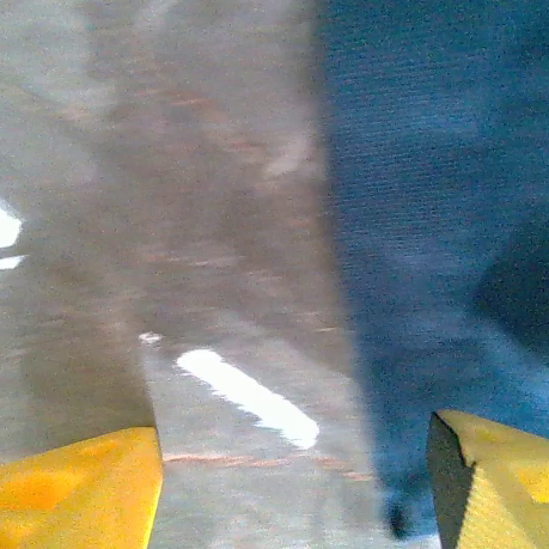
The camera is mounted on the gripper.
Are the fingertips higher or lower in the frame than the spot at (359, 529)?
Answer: Higher.
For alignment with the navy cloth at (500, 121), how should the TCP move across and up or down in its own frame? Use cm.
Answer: Right 3.3 centimeters; up 6.0 centimeters.
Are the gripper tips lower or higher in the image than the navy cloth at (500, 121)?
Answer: Lower.
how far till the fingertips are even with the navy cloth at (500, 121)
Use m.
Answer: 0.009 meters.
